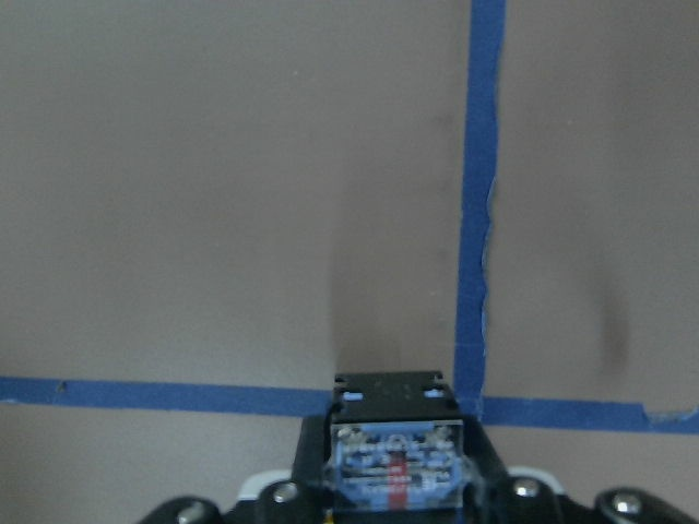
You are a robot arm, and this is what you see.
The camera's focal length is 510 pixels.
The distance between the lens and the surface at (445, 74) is 14.8 cm.
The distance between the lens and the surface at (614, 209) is 14.9 cm.
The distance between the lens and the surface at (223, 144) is 15.7 cm.
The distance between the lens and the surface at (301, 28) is 15.0 cm.
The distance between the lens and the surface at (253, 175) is 15.7 cm.
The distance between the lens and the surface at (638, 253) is 15.0 cm.
